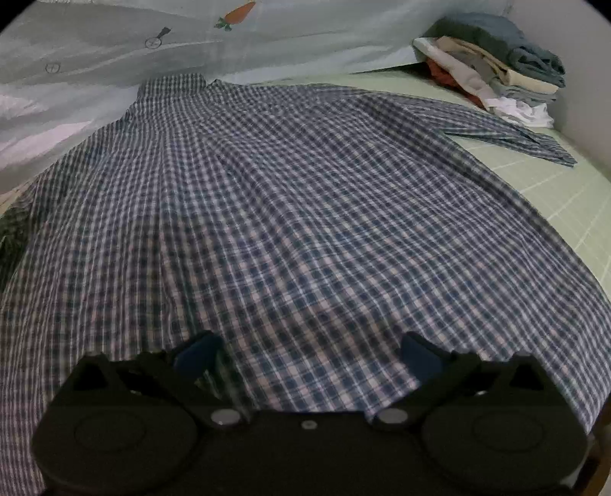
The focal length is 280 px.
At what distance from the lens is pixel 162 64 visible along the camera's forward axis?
334 mm

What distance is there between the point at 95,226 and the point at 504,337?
314 millimetres

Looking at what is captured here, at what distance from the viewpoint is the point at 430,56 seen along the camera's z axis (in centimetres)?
49.2

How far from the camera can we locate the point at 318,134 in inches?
10.62

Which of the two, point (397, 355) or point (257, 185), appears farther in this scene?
point (257, 185)

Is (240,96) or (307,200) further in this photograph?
(240,96)

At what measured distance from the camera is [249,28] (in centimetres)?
33.5

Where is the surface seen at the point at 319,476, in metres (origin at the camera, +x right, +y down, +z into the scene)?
(0.001, 0.036, 0.040)

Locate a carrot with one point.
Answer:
(237, 15)

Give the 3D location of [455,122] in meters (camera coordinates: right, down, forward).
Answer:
(0.191, -0.189, 0.310)

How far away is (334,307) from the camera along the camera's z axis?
0.505ft

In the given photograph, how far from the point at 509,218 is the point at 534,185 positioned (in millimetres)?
138

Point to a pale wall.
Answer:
(584, 76)

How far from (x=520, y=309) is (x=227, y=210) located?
0.723 ft

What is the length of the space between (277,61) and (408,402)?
21.37 inches

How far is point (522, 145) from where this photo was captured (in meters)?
0.319

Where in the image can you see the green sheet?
[564, 198]

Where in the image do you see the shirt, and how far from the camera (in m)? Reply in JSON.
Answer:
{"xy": [286, 198], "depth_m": 0.201}

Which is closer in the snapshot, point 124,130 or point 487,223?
point 487,223

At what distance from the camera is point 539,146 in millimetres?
332

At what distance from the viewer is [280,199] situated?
19.8 centimetres
